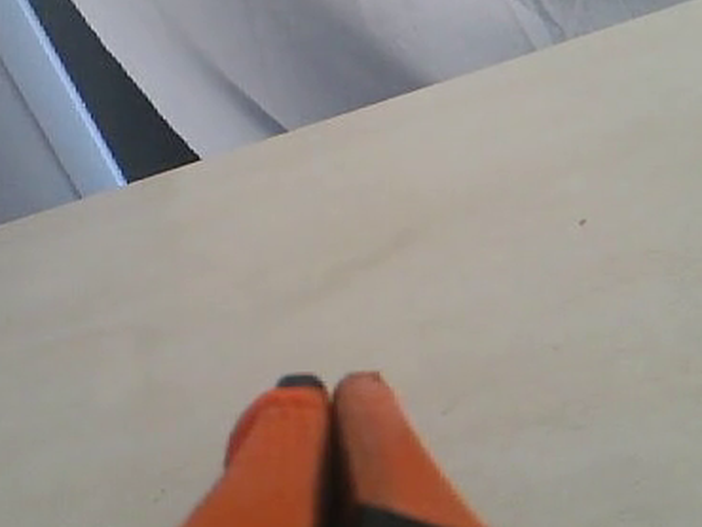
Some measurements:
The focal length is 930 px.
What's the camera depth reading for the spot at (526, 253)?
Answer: approx. 0.462 m
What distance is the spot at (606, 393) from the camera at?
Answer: approx. 0.371 m
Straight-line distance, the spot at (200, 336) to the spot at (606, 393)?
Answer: approx. 0.217 m
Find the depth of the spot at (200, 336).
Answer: approx. 0.495 m
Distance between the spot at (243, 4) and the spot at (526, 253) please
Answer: approx. 0.403 m
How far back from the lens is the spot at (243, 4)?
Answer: approx. 0.759 m
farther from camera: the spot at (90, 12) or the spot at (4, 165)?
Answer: the spot at (4, 165)
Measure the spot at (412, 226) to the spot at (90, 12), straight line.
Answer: approx. 0.377 m
